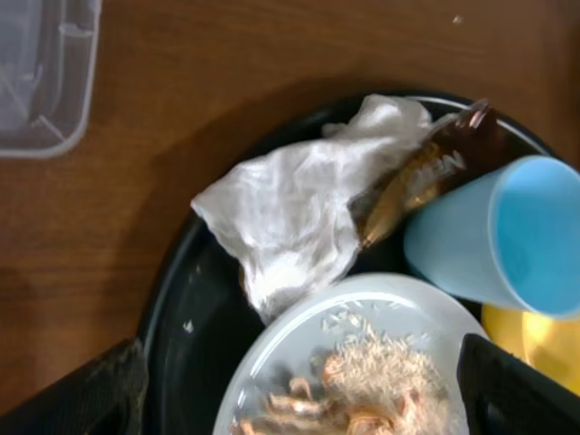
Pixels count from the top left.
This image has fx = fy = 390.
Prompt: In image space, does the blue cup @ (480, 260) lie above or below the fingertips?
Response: Above

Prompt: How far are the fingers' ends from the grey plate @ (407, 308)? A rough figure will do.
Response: About 15cm

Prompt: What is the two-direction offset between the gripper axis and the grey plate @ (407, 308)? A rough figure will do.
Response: 6cm to the right, 8cm down

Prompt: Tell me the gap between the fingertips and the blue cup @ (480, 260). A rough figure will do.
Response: About 12cm

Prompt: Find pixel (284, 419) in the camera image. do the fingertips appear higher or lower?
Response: Higher

